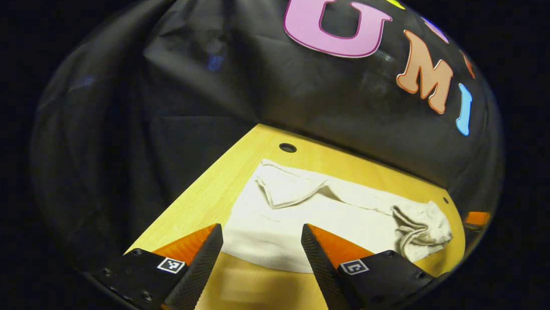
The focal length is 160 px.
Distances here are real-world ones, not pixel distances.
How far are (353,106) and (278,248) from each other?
0.46m

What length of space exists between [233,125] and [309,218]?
0.41 metres

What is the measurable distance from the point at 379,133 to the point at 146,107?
0.75m

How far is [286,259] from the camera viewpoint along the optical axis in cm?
14.3

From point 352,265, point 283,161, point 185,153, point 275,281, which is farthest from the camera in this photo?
point 185,153

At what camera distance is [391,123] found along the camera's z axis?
1.368ft

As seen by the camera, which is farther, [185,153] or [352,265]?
[185,153]

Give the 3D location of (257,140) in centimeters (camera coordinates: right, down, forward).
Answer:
(-4.6, -4.4, 41.9)

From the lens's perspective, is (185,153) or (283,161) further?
(185,153)

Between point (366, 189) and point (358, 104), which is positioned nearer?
point (366, 189)

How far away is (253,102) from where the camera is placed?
0.47 m

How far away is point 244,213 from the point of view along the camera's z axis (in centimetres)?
19.6

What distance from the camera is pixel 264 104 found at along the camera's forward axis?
1.553 feet

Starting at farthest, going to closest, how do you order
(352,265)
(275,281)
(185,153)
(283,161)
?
(185,153) → (283,161) → (275,281) → (352,265)

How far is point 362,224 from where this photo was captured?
212 mm

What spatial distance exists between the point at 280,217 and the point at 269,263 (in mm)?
77

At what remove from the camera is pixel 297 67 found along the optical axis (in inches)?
15.36

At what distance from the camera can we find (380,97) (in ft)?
1.25

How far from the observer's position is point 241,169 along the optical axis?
0.29 m

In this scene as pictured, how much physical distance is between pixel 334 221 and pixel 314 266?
0.426 ft

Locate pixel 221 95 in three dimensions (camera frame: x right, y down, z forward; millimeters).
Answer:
(-161, -210, 440)

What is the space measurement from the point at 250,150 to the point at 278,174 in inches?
4.06

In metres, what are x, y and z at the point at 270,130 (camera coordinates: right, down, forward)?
(-0.014, -0.086, 0.495)
